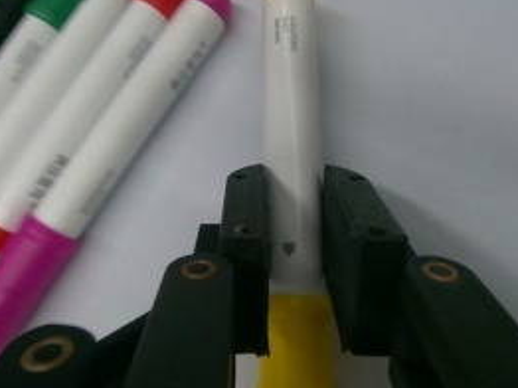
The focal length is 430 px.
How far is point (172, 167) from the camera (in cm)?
13.2
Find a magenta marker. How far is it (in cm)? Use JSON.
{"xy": [8, 293], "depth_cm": 11.5}
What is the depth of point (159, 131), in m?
0.14
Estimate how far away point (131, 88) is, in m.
0.13
